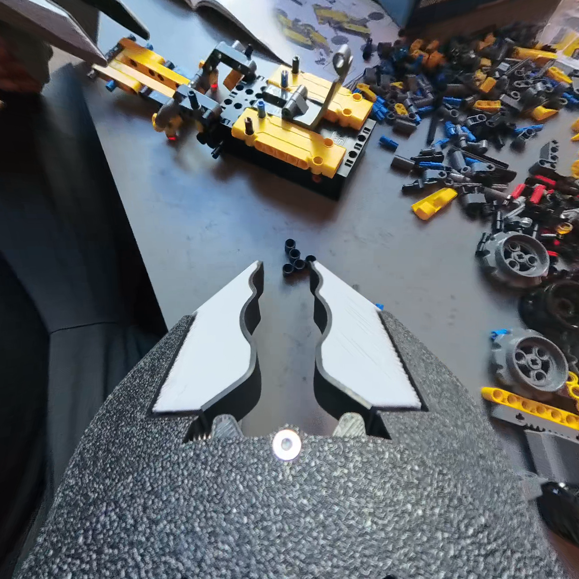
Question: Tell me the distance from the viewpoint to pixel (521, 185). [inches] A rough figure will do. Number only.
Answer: 7

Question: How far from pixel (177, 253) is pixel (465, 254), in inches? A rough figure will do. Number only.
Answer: 8

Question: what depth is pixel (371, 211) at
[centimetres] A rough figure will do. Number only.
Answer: 18

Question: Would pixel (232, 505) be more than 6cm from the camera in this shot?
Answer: No

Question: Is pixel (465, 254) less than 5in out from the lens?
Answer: No

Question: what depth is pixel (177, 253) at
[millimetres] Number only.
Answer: 167

